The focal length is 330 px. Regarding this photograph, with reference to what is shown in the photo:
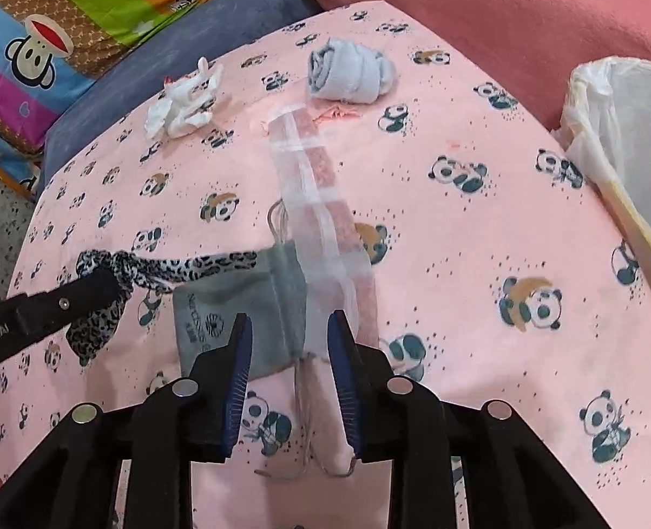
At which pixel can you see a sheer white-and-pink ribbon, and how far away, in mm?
[313,182], 221 mm

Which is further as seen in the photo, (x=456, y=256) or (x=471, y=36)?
(x=471, y=36)

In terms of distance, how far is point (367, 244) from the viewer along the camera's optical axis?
0.616 feet

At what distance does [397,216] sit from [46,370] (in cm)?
33.9

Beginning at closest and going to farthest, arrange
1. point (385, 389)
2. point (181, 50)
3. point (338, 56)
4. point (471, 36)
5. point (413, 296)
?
point (385, 389) < point (413, 296) < point (338, 56) < point (471, 36) < point (181, 50)

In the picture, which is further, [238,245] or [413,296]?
[238,245]

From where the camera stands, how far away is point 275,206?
0.727 ft

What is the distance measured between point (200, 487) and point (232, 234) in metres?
0.166

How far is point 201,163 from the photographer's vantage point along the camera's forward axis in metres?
0.277

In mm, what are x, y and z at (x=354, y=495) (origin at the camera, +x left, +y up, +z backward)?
(-16, -107, -130)

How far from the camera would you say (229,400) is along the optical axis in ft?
0.255

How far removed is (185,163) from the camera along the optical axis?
0.286 metres

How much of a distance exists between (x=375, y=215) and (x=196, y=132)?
221mm

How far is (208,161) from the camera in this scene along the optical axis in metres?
0.274

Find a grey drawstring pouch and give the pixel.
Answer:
(252, 307)

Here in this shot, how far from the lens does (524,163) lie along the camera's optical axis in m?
0.176

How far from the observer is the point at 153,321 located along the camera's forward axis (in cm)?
21.4

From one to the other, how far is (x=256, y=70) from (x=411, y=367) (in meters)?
0.343

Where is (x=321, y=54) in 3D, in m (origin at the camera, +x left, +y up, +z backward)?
(-0.001, 0.158, -0.218)

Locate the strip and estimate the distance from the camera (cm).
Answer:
(176, 267), 16.9 cm
